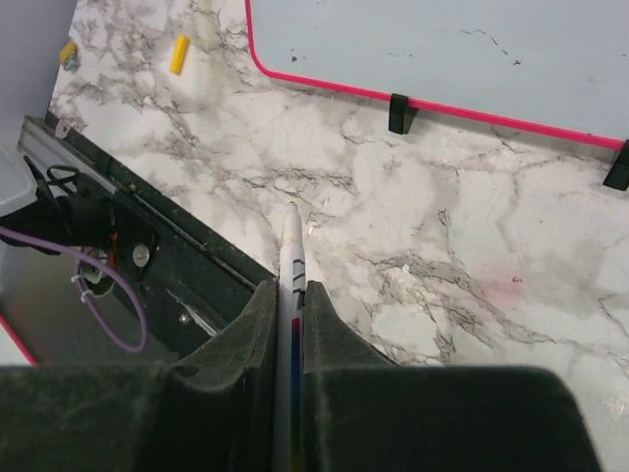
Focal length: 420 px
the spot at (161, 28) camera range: 506 mm
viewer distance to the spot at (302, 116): 396 mm
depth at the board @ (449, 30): 272 mm
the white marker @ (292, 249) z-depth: 158 mm
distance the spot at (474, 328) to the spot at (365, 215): 125 mm
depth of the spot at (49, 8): 628 mm
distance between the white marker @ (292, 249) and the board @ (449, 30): 205 mm
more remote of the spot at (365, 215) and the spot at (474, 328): The spot at (365, 215)
